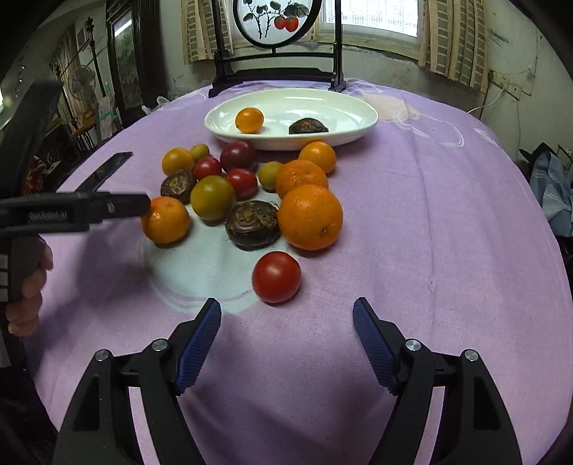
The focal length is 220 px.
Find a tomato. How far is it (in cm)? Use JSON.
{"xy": [276, 276], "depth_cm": 12.4}
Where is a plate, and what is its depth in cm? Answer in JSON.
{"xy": [358, 134], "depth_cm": 22.4}
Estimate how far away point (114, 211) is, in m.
0.11
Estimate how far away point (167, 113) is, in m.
0.42
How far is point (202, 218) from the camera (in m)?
0.18
